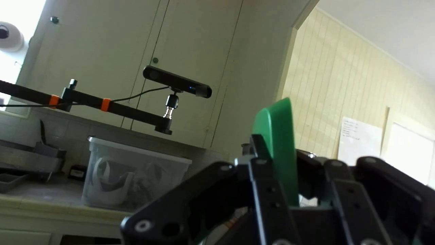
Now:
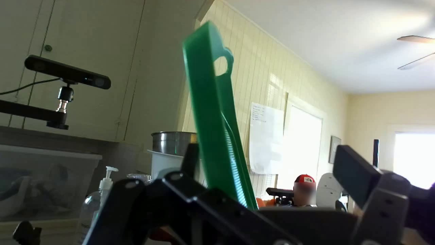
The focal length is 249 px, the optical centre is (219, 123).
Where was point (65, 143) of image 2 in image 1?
[161, 145]
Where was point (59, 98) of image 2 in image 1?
[167, 105]
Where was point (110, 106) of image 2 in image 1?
[201, 114]
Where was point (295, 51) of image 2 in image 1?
[401, 60]
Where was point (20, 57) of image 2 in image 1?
[132, 68]
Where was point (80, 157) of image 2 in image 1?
[174, 159]
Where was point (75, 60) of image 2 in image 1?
[175, 71]
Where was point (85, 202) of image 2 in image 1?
hidden
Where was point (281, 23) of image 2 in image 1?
[386, 28]
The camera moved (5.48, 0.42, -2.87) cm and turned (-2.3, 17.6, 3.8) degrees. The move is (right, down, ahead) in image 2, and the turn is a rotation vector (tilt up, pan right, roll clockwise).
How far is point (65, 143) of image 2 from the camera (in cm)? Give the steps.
Same point in image 1: (161, 145)
Lens distortion: small
Corrected for the turn = (161, 145) rotated by (2.3, -17.6, -3.8) degrees = (73, 144)
Parallax in x = 73 − 65 = 8 px, too small to triangulate
Depth by eye ≈ 128.0 cm
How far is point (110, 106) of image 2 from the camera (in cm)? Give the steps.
Same point in image 1: (201, 114)
Lens distortion: small
Corrected for the turn = (201, 114) rotated by (2.3, -17.6, -3.8) degrees = (119, 107)
Parallax in x = 119 − 110 = 9 px, too small to triangulate
Depth by eye ≈ 140.0 cm
